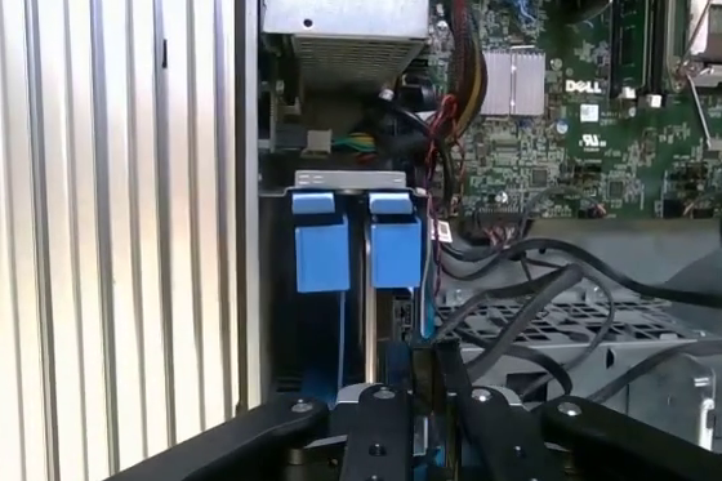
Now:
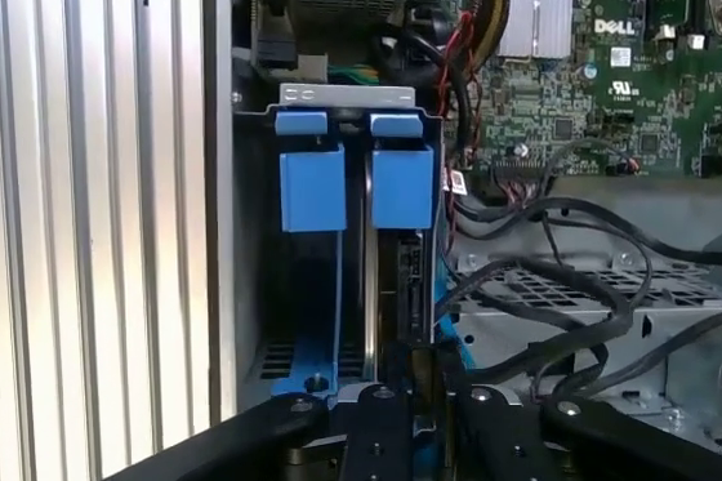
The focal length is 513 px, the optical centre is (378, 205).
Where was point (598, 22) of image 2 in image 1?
[569, 82]
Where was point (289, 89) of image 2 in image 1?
[302, 175]
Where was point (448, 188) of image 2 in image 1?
[435, 238]
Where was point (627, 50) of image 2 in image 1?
[595, 107]
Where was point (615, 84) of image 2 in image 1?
[585, 137]
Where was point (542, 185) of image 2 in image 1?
[520, 227]
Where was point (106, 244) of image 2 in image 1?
[128, 285]
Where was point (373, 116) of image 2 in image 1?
[371, 196]
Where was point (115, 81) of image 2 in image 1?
[137, 139]
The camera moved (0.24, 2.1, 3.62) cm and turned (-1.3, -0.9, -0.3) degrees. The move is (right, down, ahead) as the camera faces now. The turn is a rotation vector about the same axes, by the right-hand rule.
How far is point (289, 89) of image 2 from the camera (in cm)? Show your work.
Match in image 1: (302, 175)
Lens distortion: small
With the camera's turn undone = (302, 175) rotated by (1.3, 0.9, 0.3) degrees = (310, 163)
Shift in y = 163 - 89 = 74 px
Pixels from centre = 163 - 205 = -42 px
Depth = (focal length · move down - pixels from centre · move ahead) / shift = (513 · 2.1 - (-42) · 3.62) / 74 = (1077.3 - (-152.04)) / 74 = 1229.34 / 74 = 16.6 cm
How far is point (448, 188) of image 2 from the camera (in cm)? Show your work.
Match in image 1: (435, 238)
Lens distortion: small
With the camera's turn undone = (435, 238) rotated by (1.3, 0.9, 0.3) degrees = (443, 227)
Shift in y = 227 - 188 = 39 px
Pixels from centre = 227 - 205 = 22 px
Depth = (focal length · move down - pixels from centre · move ahead) / shift = (513 · 2.1 - 22 · 3.62) / 39 = (1077.3 - 79.64) / 39 = 997.66 / 39 = 25.6 cm
